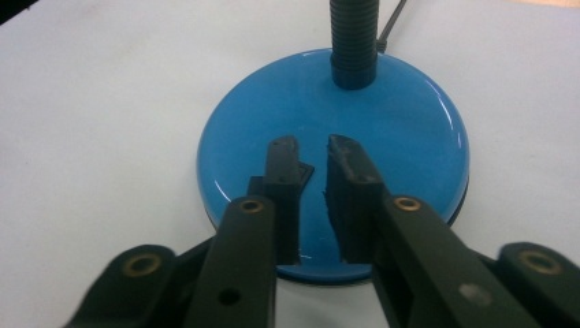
extra depth of the spot at pixel x=259, y=19 over the spot at pixel x=476, y=245 (centimetres) = 12.3
how much farther the spot at pixel x=543, y=30 is than the spot at pixel x=286, y=94 (centimetres) = 3.2
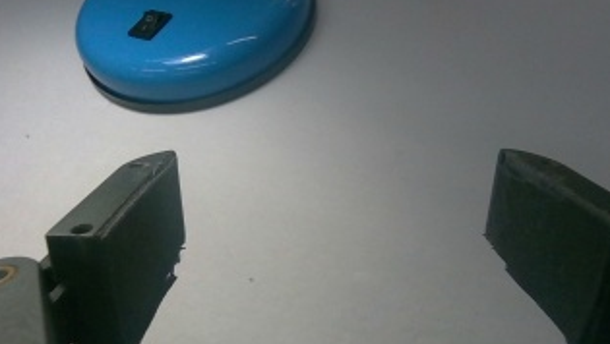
extra depth of the spot at pixel x=252, y=269 over the spot at pixel x=103, y=207 (centimetres) = 9.3
how much farther the spot at pixel x=138, y=12 is than the spot at pixel x=363, y=140 (centimetres) = 3.8
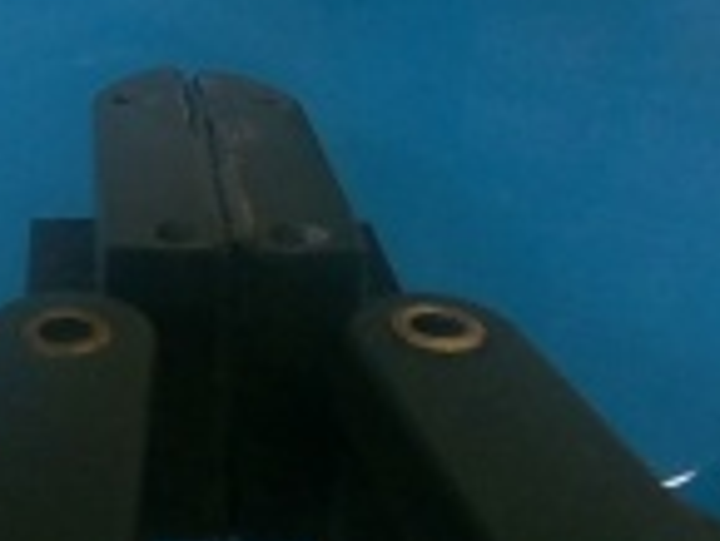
how much farther the spot at pixel x=538, y=240 is than the spot at pixel x=489, y=439 (centimetres) = 5.6
